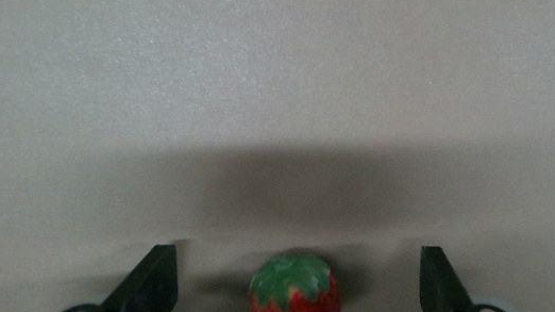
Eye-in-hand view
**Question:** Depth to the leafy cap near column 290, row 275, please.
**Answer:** 142 millimetres.

